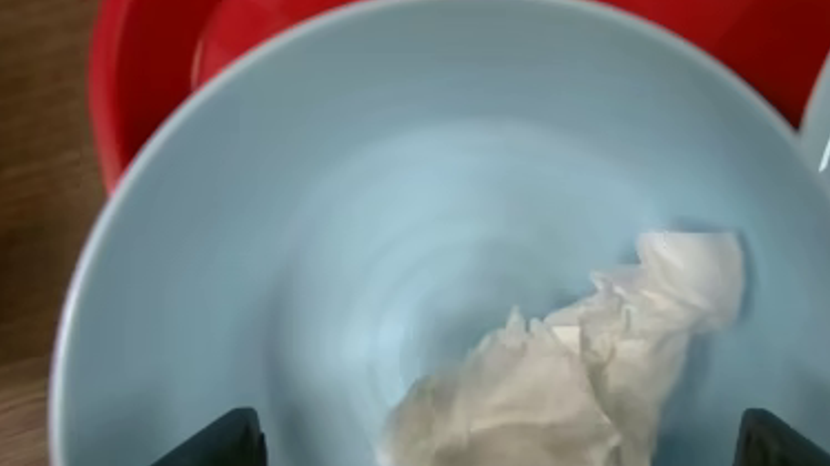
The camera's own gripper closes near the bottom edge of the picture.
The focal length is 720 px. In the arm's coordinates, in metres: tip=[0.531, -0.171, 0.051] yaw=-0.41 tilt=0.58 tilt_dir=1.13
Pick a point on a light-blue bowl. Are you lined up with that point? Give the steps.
Light-blue bowl: at (429, 158)
Going straight down, the gripper lands at: (498, 408)
Error right in the picture ~ -0.014 m
Error up in the picture ~ 0.047 m
Picture right, in the arm's axes = (cos(yaw), sin(yaw)) = (cos(-0.41), sin(-0.41)) = (0.917, -0.399)
Picture up, in the arm's axes = (-sin(yaw), cos(yaw)) = (0.399, 0.917)
Move = error right * picture right + error up * picture up = -0.014 * (0.917, -0.399) + 0.047 * (0.399, 0.917) = (0.006, 0.049) m
New position = tip + move = (0.531, -0.171) + (0.006, 0.049) = (0.537, -0.122) m
Length of the move = sqrt(0.006**2 + 0.049**2) = 0.049 m
Lined up (within 0.02 m)? 0.049 >= 0.02, so no
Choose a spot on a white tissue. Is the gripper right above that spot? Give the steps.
White tissue: at (522, 431)
Going straight down, the gripper lands at: (498, 408)
Error right in the picture ~ 0.005 m
Error up in the picture ~ -0.003 m
Picture right, in the arm's axes = (cos(yaw), sin(yaw)) = (cos(-0.41), sin(-0.41)) = (0.917, -0.399)
Picture up, in the arm's axes = (-sin(yaw), cos(yaw)) = (0.399, 0.917)
Move = error right * picture right + error up * picture up = 0.005 * (0.917, -0.399) + (-0.003) * (0.399, 0.917) = (0.003, -0.005) m
New position = tip + move = (0.531, -0.171) + (0.003, -0.005) = (0.534, -0.176) m
Length of the move = sqrt(0.003**2 + (-0.005)**2) = 0.006 m
Lined up (within 0.02 m)? 0.006 < 0.02, so yes
